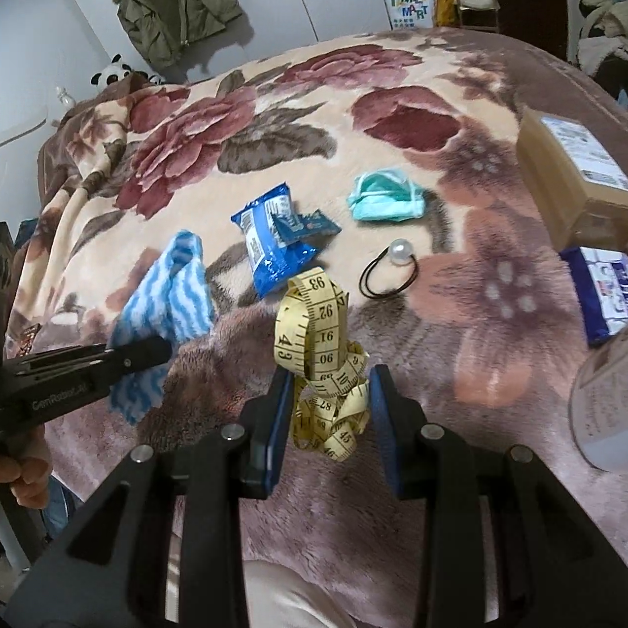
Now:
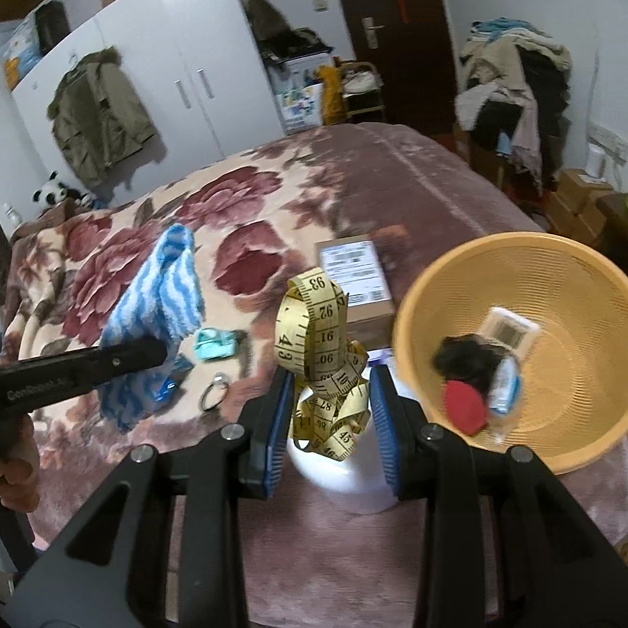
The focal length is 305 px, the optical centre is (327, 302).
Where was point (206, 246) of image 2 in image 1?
[333, 102]
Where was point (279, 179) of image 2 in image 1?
[417, 56]
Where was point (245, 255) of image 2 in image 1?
[402, 110]
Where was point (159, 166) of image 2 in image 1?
[243, 50]
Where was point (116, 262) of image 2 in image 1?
[196, 126]
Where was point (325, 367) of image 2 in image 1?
moved
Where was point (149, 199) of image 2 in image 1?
[237, 71]
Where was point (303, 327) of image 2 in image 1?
moved
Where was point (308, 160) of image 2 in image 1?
[448, 47]
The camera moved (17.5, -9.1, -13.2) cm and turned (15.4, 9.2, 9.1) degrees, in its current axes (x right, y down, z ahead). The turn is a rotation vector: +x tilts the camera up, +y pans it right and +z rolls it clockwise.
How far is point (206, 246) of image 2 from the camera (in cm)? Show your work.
Same point in image 1: (333, 102)
Lens distortion: too large to triangulate
Depth by eye ~ 69.7 cm
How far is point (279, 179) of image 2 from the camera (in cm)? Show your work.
Same point in image 1: (417, 56)
Lens distortion: too large to triangulate
Depth by eye ~ 83.0 cm
